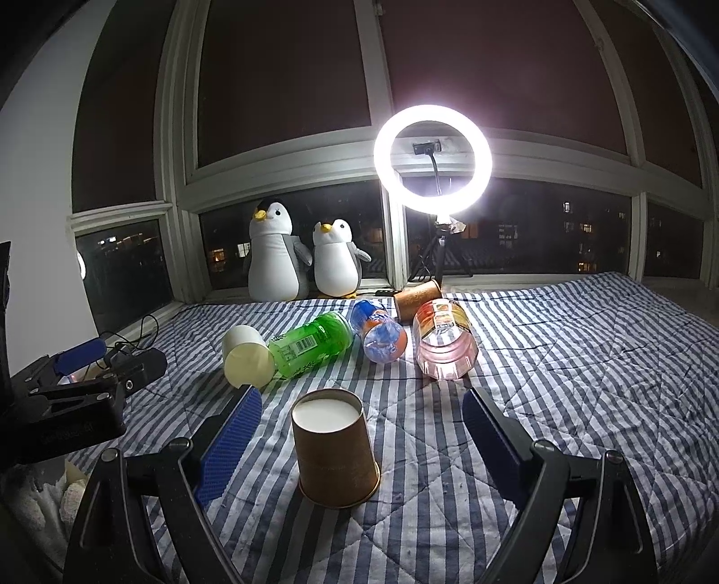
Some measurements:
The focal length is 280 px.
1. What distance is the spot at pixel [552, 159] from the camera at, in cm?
About 54.6 cm.
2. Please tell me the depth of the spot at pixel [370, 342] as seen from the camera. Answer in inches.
About 15.3 in.
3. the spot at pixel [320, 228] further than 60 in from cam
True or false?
False.
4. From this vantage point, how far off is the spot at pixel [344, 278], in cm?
About 70.5 cm.
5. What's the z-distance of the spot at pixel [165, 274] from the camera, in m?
About 0.796 m.
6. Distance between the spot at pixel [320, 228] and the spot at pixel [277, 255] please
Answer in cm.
About 13.1 cm.
